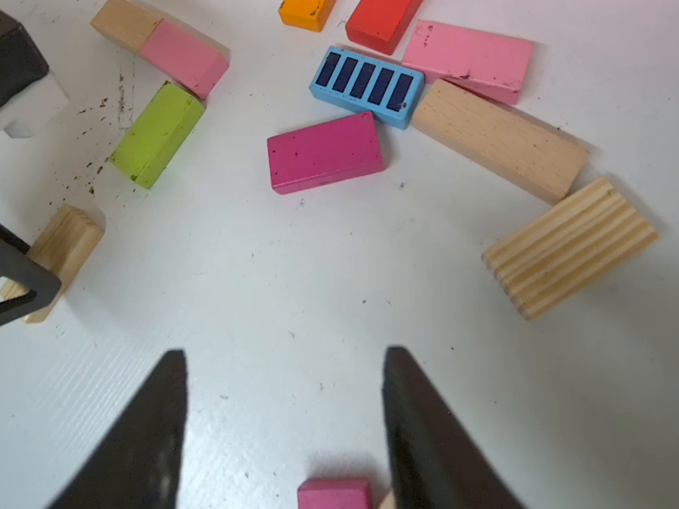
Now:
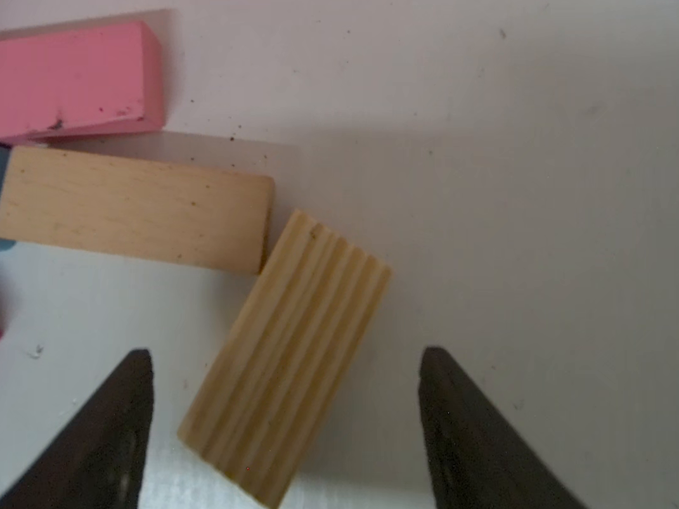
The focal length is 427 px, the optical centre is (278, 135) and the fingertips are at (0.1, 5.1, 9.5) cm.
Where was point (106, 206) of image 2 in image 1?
[481, 127]
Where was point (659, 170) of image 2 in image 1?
out of view
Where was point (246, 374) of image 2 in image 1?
[537, 243]
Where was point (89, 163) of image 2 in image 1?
[478, 102]
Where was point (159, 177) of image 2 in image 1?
[517, 124]
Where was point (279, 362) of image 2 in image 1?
[562, 247]
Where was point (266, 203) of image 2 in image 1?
[580, 165]
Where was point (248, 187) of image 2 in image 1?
[573, 151]
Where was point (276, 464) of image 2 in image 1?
[544, 292]
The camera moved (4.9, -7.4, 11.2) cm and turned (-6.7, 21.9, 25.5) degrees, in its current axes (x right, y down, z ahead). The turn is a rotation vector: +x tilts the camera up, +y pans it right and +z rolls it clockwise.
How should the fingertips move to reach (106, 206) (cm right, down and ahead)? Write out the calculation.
Same point in image 1: (481, 127)
Lens distortion: small
With the camera's turn undone = (481, 127) rotated by (6.7, -21.9, -25.5) degrees = (279, 34)
Parallax in x = 279 - 106 = 173 px
Pixels from centre = 279 - 278 = 1 px
Depth = (focal length * move right - pixels from centre * move ahead) / parallax = (427 * 4.9 - 1 * 11.2) / 173 = (2092.3 - 11.2) / 173 = 2081.1 / 173 = 12.0 cm
Right of the camera = (x - centre x) * depth / focal length = (106 - 278) * 12.0 / 427 = -4.8 cm
Down from the camera = (y - centre y) * depth / focal length = (206 - 135) * 12.0 / 427 = 2.0 cm
From the fingertips = (right, down, depth) - fingertips = (-4.8, 2.0, 12.0) - (0.1, 5.1, 9.5) = (-4.9, -3.1, 2.5) cm
Between the fingers? no
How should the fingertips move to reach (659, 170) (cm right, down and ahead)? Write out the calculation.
Same point in image 1: out of view, so can't triangulate
Depth ~ 12.6 cm
Right of the camera = (x - centre x) * depth / focal length = (659 - 278) * 12.6 / 427 = 11.2 cm
Down from the camera = (y - centre y) * depth / focal length = (170 - 135) * 12.6 / 427 = 1.0 cm
From the fingertips = (right, down, depth) - fingertips = (11.2, 1.0, 12.6) - (0.1, 5.1, 9.5) = (11.1, -4.1, 3.1) cm
Between the fingers? no
